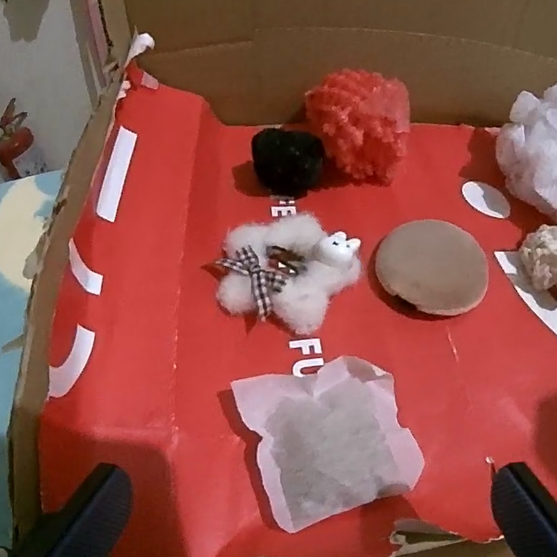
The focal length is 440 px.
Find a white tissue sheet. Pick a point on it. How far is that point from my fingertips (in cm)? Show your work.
Where the fingertips would meet: at (309, 455), depth: about 13.1 cm
White tissue sheet: at (330, 453), depth: about 14.6 cm
Forward = object depth - fingertip depth = 14.6 - 13.1 = 1.5 cm
Right of the fingertips: about 0.7 cm
Down from the fingertips: about 0.3 cm
Distance = sqrt(forward^2 + right^2 + down^2) = sqrt(1.5^2 + 0.7^2 + 0.3^2) = 1.7 cm
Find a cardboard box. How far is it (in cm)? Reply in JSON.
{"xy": [359, 0], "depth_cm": 18.6}
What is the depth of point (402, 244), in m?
0.194
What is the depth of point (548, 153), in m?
0.193
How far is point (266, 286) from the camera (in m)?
0.175
